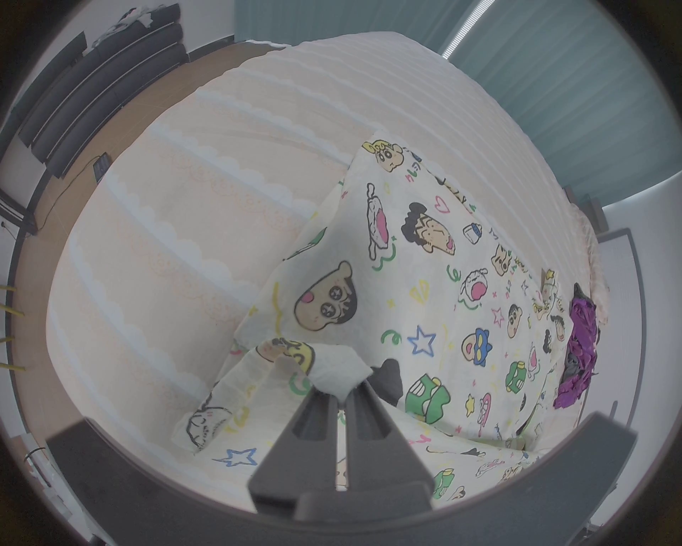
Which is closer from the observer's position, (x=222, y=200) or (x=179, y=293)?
(x=179, y=293)

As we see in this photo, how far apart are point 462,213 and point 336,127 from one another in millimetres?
175

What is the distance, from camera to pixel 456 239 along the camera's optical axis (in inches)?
6.94

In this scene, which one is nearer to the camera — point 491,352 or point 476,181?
point 491,352

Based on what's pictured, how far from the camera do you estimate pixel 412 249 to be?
15.7 centimetres

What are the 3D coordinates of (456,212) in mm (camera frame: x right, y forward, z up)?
(135, 186, 71)

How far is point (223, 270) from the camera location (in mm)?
116

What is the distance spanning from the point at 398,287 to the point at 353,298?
4.1 cm

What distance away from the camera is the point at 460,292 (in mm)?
164

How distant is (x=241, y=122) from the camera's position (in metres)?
0.142

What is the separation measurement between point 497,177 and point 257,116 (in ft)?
1.291

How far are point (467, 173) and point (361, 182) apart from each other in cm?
19.8

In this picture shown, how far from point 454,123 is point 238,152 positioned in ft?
1.213

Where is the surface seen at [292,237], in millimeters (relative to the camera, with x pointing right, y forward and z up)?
(-35, 134, 26)

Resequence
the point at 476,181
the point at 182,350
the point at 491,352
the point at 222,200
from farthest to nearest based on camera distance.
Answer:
the point at 476,181
the point at 491,352
the point at 222,200
the point at 182,350

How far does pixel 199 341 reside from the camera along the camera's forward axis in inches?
4.00

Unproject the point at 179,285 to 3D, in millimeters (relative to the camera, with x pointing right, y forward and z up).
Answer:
(-114, 105, -9)

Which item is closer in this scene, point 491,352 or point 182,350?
point 182,350

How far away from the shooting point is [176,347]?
95mm

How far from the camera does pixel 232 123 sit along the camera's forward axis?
0.140 m

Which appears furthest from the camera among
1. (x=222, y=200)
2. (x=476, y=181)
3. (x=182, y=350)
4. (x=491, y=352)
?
(x=476, y=181)

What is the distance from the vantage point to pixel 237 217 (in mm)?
126

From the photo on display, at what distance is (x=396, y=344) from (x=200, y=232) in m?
0.170
